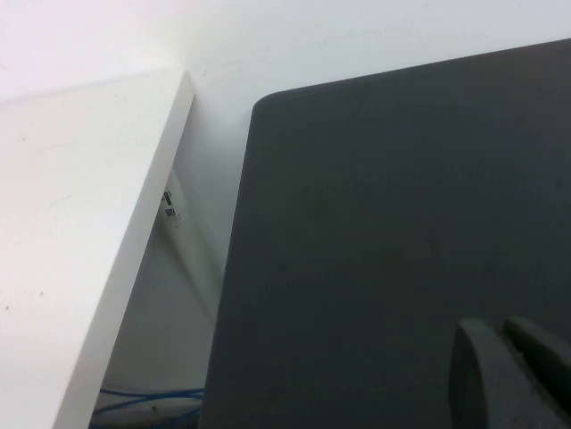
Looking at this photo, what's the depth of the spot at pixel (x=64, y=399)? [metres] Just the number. 0.359
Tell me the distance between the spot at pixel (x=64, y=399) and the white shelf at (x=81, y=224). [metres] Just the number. 0.189
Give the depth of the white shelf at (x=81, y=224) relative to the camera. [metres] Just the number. 0.503
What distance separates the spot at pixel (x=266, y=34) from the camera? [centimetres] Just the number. 61.9
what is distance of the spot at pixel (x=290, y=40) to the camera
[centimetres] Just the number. 62.0
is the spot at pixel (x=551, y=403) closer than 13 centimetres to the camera yes
